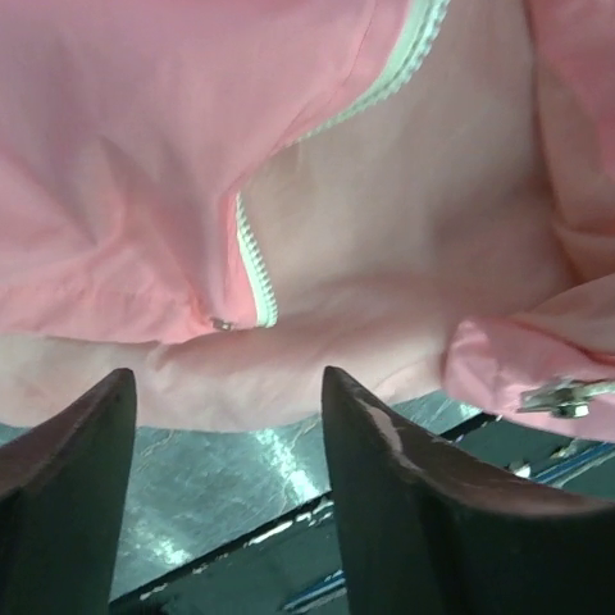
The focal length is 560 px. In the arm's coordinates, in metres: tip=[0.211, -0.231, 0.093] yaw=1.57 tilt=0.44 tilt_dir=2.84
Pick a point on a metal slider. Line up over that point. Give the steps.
Metal slider: pixel (559, 397)
Where the gripper would land: (207, 294)
Gap right in the image ~ 0.098 m
Gap up in the image ~ -0.013 m
Image right, in the arm's axes = (cos(yaw), sin(yaw)) = (cos(1.57), sin(1.57)) = (0.001, 1.000)
Image up, in the arm's axes = (-sin(yaw), cos(yaw)) = (-1.000, 0.001)
Move = gap right * image right + gap up * image up = 0.098 * (0.001, 1.000) + (-0.013) * (-1.000, 0.001) = (0.013, 0.098) m
Goal = tip + move = (0.211, -0.231) + (0.013, 0.098) = (0.224, -0.133) m
Distance to move = sqrt(0.013**2 + 0.098**2) = 0.099 m
Lined up before the move (within 0.02 m)? 0.099 >= 0.02, so no
